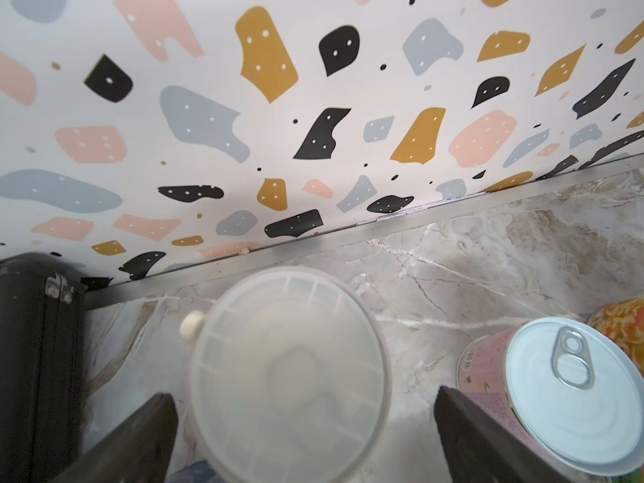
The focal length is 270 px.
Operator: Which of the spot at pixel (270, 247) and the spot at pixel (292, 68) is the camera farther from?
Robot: the spot at pixel (270, 247)
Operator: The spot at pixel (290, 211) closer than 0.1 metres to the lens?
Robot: no
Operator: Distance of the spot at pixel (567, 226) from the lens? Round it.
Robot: 0.27 metres
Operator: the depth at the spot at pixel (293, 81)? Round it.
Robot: 0.15 metres
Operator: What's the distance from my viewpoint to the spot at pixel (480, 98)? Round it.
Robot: 0.20 metres
